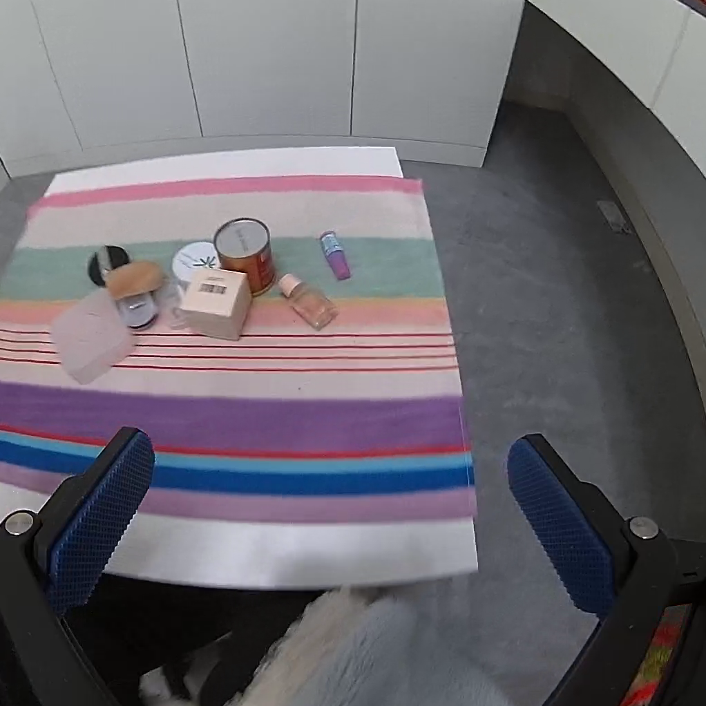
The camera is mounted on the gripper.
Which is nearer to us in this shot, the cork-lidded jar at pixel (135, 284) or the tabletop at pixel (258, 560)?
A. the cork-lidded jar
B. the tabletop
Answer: B
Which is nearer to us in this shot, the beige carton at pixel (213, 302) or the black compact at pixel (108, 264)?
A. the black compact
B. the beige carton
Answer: B
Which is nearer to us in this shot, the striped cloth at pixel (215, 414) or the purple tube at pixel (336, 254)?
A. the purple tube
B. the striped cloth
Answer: B
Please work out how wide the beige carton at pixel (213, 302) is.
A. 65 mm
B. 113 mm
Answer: A
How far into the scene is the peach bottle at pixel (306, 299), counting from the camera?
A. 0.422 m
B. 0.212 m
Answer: A
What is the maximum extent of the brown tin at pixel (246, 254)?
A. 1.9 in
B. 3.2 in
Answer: B
